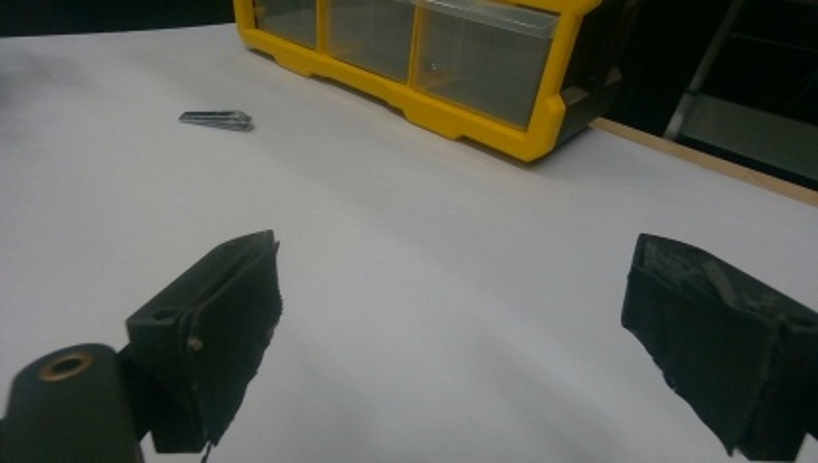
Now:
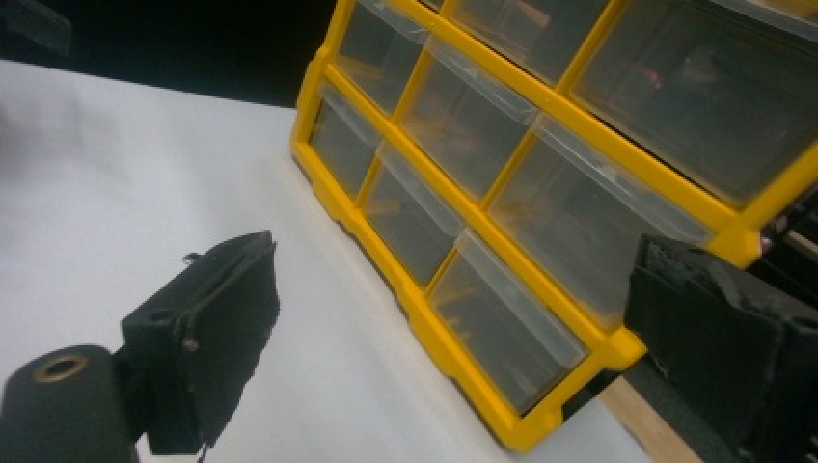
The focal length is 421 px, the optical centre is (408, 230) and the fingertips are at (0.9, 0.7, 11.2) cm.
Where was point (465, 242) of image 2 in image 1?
out of view
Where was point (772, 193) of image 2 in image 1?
out of view
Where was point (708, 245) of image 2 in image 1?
out of view
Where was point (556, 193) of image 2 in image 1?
out of view
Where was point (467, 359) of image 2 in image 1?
[471, 113]
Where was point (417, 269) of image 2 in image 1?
[396, 70]
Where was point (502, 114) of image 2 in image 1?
out of view
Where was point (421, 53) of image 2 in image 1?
out of view
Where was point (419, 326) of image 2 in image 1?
[417, 113]
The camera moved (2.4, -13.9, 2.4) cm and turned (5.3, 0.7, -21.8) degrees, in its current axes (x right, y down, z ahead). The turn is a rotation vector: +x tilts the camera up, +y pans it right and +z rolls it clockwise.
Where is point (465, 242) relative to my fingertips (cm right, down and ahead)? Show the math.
In image 1: out of view, so can't triangulate
Estimated depth ≈ 30.8 cm
Right of the camera = (x - centre x) · depth / focal length = (465 - 408) · 30.8 / 421 = 4.2 cm
Down from the camera = (y - centre y) · depth / focal length = (242 - 230) · 30.8 / 421 = 0.9 cm
Offset = (right, down, depth) - fingertips = (4.2, 0.9, 30.8) - (0.9, 0.7, 11.2) = (3.3, 0.2, 19.6) cm
Between the fingers? no
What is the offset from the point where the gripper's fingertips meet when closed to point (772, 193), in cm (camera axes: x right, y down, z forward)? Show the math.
In image 1: out of view, so can't triangulate
Estimated depth ≈ 18.7 cm
Right of the camera ≈ 16.4 cm
Down from the camera ≈ -1.7 cm
Offset = (right, down, depth) - fingertips = (16.4, -1.7, 18.7) - (0.9, 0.7, 11.2) = (15.5, -2.4, 7.5) cm
Between the fingers? no
